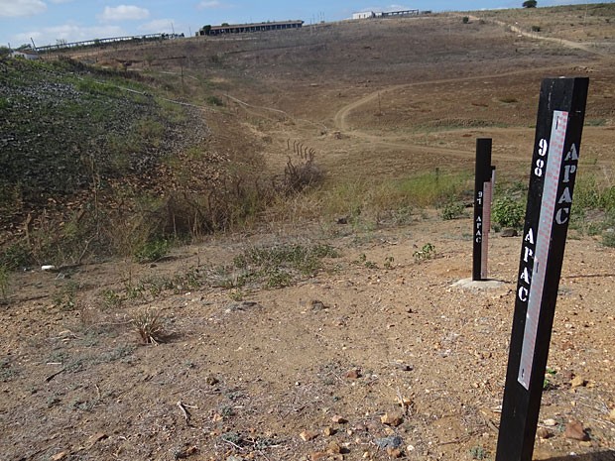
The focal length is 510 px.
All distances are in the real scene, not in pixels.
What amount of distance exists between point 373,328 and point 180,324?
5.50 ft

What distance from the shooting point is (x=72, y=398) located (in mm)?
3340

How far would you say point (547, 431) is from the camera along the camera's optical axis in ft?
8.31

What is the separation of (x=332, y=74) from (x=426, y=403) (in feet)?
151

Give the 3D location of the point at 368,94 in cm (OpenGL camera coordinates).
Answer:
(400, 891, -3356)

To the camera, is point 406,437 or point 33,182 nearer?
point 406,437

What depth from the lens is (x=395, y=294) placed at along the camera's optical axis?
15.1 feet

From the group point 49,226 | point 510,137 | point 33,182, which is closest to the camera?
point 49,226

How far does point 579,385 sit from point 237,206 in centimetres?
731

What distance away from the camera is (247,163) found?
54.4 ft

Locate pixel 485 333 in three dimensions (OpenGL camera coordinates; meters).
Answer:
(1.27, -0.74, -3.66)

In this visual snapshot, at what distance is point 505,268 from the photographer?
16.4 feet

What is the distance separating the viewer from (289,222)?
8.83 m

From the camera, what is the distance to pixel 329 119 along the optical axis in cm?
2684

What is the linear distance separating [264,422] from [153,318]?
1.85 meters

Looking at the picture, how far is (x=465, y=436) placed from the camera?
8.50 feet

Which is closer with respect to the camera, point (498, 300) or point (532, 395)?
point (532, 395)

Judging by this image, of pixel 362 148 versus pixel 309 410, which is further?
pixel 362 148

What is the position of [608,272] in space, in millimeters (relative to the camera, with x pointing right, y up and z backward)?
(2747, -380, -4672)

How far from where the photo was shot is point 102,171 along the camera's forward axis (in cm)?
1224

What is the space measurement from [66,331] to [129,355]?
984 millimetres

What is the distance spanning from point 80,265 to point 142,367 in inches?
155

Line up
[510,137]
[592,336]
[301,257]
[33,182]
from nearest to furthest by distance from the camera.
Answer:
[592,336] < [301,257] < [33,182] < [510,137]
